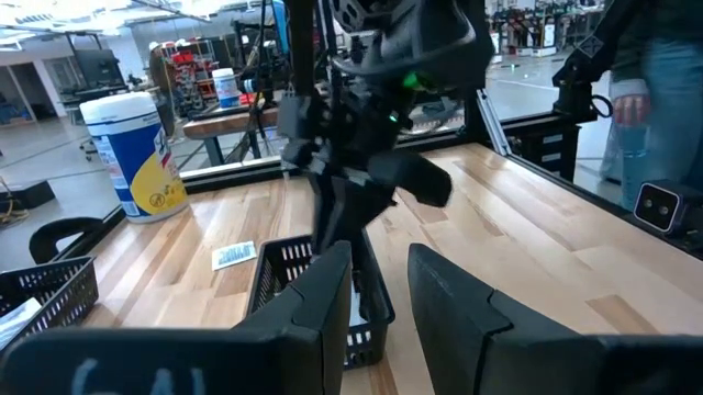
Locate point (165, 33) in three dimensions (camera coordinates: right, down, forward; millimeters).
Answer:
(-2068, -1846, 3854)

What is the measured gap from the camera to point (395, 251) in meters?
0.433

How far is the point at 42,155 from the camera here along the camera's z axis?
4331mm

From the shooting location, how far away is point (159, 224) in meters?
0.617

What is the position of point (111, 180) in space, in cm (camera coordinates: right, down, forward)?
(-41.0, -3.6, 59.5)

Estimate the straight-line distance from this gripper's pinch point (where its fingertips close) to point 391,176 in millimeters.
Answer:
136

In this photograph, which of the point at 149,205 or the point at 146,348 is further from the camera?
the point at 149,205

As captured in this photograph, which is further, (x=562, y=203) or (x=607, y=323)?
(x=562, y=203)

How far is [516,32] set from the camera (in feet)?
12.548

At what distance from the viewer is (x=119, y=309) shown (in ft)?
1.326

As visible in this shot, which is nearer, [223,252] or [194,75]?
[223,252]

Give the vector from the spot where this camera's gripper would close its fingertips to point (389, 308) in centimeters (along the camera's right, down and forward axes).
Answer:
(1.6, 6.0, 15.5)

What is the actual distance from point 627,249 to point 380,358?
289 mm

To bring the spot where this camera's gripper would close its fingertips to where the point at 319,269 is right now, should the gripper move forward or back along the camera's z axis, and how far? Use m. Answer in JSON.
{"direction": "back", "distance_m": 0.024}

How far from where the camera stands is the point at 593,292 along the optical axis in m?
0.321

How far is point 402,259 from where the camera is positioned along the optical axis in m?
0.417

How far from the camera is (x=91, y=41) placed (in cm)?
390.3

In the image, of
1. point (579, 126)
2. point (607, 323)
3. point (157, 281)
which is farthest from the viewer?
point (579, 126)

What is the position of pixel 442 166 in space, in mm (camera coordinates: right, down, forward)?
(166, -68, 675)

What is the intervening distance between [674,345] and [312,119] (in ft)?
0.818

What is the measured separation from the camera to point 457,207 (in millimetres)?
511

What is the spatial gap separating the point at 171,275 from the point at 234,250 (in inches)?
3.26

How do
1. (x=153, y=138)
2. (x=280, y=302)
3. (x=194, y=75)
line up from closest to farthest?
(x=280, y=302) < (x=153, y=138) < (x=194, y=75)

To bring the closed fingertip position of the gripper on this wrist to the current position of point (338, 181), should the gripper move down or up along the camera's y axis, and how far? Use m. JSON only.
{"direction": "up", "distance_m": 0.035}

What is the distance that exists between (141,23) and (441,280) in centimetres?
482.1

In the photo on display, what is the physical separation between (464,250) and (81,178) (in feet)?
15.567

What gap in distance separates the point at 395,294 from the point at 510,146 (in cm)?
49.4
